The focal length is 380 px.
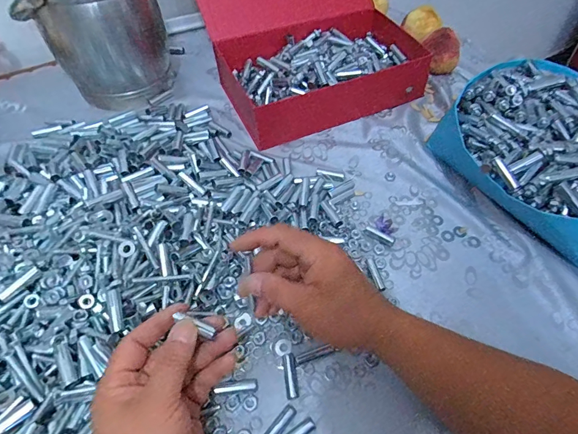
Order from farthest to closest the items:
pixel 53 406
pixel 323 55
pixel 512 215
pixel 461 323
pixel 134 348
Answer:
pixel 323 55 → pixel 512 215 → pixel 461 323 → pixel 53 406 → pixel 134 348

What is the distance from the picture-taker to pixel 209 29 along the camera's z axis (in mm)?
607

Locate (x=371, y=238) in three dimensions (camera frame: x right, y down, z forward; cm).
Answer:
(10.3, 2.6, 46.3)

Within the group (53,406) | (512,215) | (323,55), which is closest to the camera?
(53,406)

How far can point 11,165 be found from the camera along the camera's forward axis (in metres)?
0.537

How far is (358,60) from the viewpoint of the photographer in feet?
1.857

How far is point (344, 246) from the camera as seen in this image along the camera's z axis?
45.2 cm

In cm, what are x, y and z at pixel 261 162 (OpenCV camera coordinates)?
(-3.6, -7.7, 53.8)

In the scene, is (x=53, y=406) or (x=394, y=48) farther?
(x=394, y=48)

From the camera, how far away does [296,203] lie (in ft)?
1.566

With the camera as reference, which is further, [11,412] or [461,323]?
[461,323]

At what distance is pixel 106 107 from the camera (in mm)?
630

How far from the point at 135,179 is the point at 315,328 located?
0.308m

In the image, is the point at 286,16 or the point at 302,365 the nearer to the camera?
the point at 302,365

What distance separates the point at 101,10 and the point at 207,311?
0.434m

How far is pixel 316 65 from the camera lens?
566 millimetres

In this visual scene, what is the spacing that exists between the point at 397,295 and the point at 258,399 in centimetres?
17.9

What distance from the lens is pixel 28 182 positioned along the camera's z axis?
1.671 ft

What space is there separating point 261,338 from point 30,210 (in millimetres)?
300

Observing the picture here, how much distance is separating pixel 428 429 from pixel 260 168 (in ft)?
1.188

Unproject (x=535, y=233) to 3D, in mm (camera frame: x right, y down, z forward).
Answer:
(303, 20, 440)

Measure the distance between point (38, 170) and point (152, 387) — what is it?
374mm

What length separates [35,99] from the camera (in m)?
0.654
